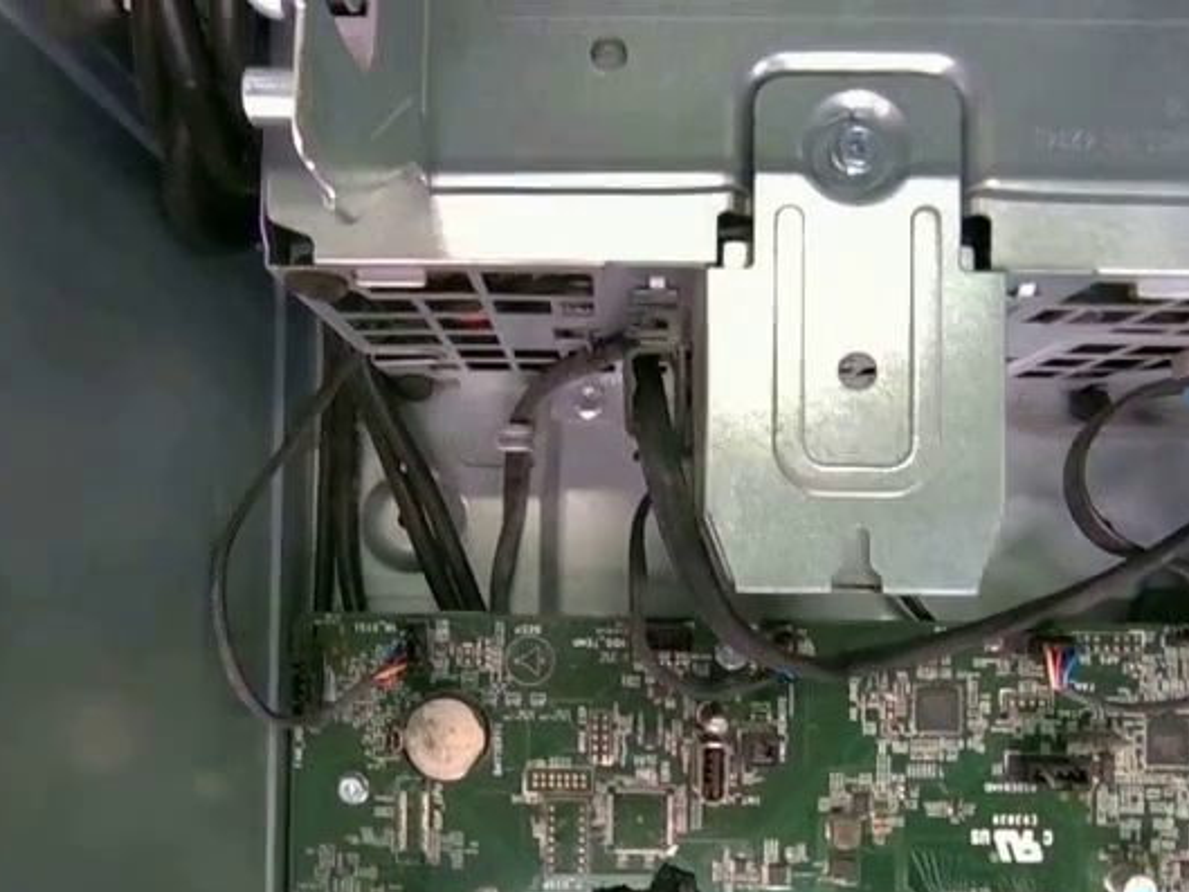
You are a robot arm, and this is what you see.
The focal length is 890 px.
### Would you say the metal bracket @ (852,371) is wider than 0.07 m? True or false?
False.

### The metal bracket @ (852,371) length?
The longest visible dimension of the metal bracket @ (852,371) is 0.084 m.

